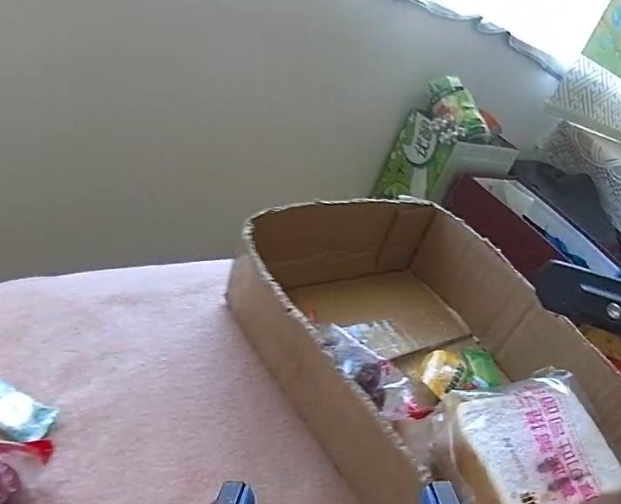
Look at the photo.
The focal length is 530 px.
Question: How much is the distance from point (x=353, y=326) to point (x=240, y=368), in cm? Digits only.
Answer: 8.4

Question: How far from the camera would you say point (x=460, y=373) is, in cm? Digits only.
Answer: 30.6

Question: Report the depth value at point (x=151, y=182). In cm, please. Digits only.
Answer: 74.0

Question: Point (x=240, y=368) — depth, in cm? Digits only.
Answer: 28.7

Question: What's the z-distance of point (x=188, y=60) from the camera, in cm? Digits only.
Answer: 65.3

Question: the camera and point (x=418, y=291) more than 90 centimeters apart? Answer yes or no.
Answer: No

